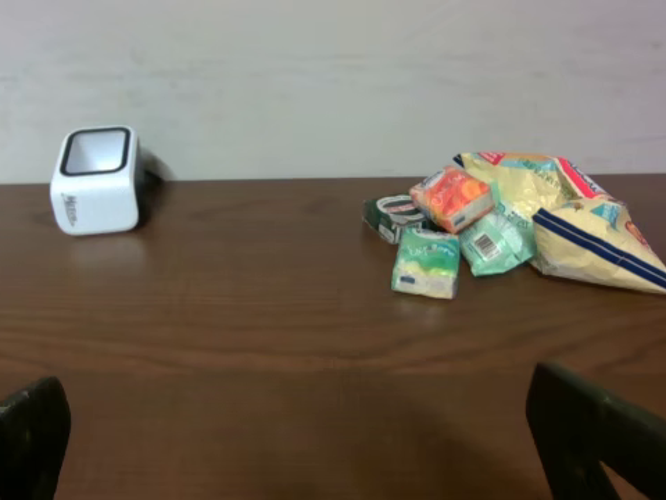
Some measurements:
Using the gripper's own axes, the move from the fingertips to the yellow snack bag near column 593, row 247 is 25.3 cm to the right, 8.4 cm down and 27.1 cm forward.
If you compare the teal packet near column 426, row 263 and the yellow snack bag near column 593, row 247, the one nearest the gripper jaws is the teal packet.
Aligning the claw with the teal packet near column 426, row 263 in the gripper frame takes 11.5 cm to the right and 10.0 cm down.
